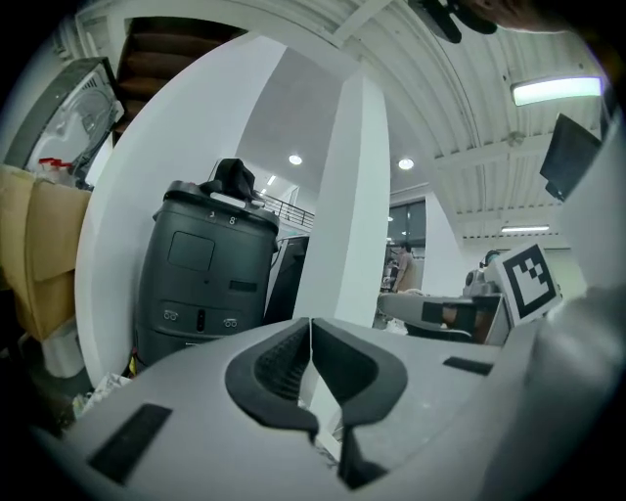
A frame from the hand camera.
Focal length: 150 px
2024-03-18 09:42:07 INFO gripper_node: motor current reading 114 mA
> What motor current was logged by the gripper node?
114 mA
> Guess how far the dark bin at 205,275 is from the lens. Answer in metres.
0.46
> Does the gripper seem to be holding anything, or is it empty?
It seems to be empty
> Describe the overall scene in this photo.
A fisheye view shows dark gripper fingers in front of a white-walled indoor space with a pale pillar and ceiling lights. A large dark case-like container stands on the left near some cardboard, and a person is visible in the background. A panel with a black and white marker is on the right.
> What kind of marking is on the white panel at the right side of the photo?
A black and white square fiducial marker
